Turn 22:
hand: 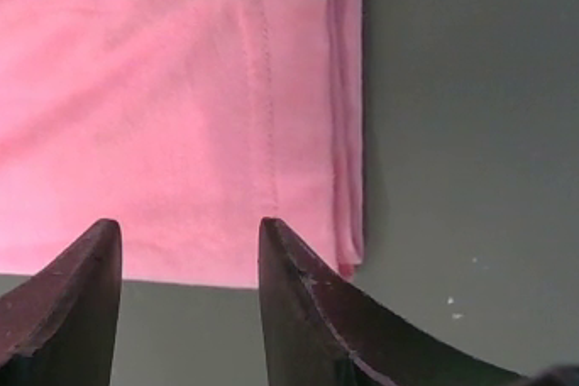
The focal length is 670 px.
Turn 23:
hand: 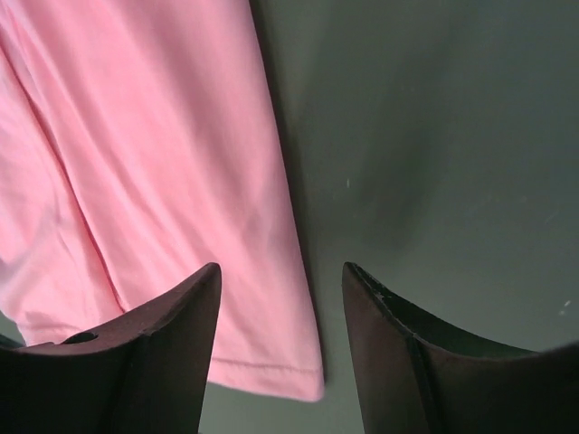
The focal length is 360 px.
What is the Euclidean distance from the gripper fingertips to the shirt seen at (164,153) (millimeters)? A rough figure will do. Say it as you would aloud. eighty millimetres
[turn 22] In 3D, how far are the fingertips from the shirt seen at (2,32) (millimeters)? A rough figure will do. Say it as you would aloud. ninety-six millimetres
